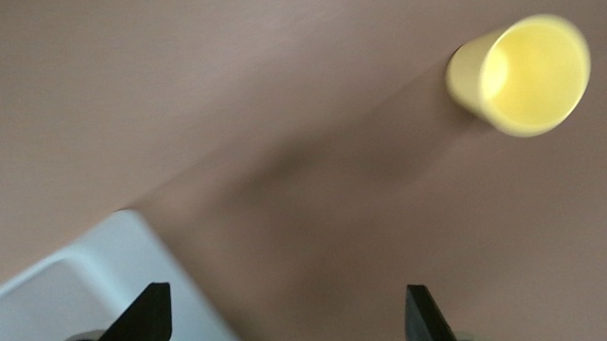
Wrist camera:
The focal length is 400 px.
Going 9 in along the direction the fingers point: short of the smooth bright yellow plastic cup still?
No.

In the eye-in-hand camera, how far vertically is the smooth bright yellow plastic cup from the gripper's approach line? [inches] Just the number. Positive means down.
-4.0

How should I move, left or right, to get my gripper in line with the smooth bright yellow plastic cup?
right

